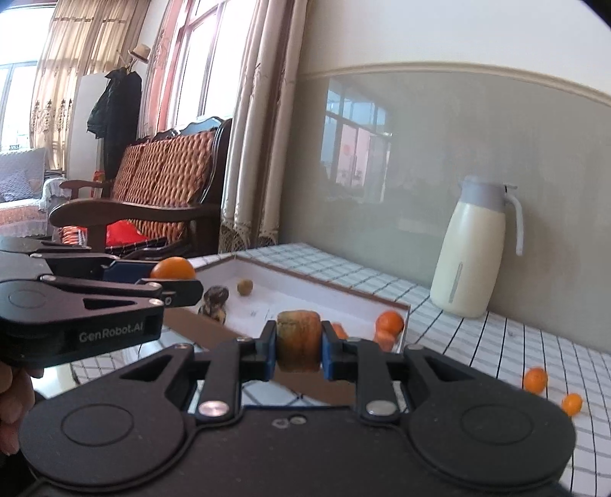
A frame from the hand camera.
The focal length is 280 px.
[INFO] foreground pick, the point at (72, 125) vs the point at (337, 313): the point at (337, 313)
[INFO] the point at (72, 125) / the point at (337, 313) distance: 3412 millimetres
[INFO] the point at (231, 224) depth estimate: 893 millimetres
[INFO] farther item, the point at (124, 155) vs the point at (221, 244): the point at (124, 155)
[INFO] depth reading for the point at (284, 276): 501 millimetres
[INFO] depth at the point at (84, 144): 2238 millimetres
